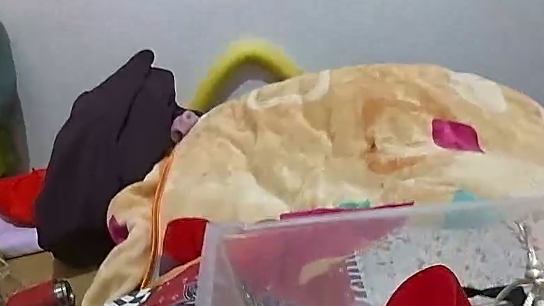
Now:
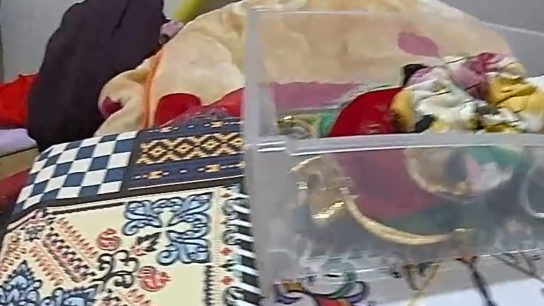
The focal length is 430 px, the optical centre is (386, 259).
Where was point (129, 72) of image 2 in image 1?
[136, 184]
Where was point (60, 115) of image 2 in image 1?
[70, 223]
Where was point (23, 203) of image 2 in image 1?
out of view
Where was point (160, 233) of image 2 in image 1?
out of view
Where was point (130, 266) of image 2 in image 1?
out of view
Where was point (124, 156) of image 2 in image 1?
out of view
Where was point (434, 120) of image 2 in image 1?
out of view
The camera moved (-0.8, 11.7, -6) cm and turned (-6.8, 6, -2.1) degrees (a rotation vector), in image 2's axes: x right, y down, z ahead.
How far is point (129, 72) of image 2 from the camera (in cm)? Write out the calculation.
Same point in image 1: (136, 184)
Lens distortion: too large to triangulate
Estimated depth ~ 57.0 cm
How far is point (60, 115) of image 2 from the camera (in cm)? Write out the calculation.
Same point in image 1: (70, 223)
Lens distortion: too large to triangulate
Estimated depth ~ 55.6 cm
